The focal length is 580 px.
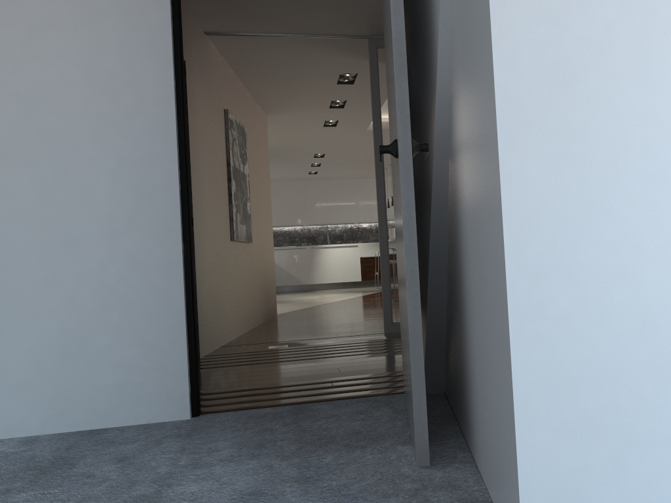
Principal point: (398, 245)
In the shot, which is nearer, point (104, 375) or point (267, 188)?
point (104, 375)

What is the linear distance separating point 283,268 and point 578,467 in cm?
1181

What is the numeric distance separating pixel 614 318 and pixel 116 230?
2.02m

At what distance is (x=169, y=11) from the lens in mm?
2438

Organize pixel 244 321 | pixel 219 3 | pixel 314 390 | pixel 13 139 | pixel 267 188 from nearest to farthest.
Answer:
1. pixel 13 139
2. pixel 314 390
3. pixel 219 3
4. pixel 244 321
5. pixel 267 188

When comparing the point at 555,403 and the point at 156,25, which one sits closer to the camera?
the point at 555,403

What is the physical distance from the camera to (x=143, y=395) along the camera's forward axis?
93.2 inches

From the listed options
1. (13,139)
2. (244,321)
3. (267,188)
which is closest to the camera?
(13,139)

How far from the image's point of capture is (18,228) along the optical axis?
229 centimetres

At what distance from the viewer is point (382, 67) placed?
4886 mm

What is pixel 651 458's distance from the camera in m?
1.13

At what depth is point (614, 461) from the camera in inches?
44.5

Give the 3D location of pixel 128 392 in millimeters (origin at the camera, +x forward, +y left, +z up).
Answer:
(2356, 1108, -601)

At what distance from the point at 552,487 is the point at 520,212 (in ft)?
1.77

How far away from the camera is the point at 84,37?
237cm

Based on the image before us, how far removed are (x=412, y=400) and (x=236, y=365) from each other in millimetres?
2230

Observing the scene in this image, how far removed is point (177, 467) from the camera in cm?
182

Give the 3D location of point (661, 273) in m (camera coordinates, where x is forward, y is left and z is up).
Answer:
(1.14, -0.52, -0.05)

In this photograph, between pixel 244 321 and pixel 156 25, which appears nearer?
pixel 156 25

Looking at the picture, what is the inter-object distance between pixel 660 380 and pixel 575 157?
47 cm

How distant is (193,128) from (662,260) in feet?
12.2

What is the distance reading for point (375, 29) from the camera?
472 centimetres

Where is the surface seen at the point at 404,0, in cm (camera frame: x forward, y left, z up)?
(250, -3, 106)
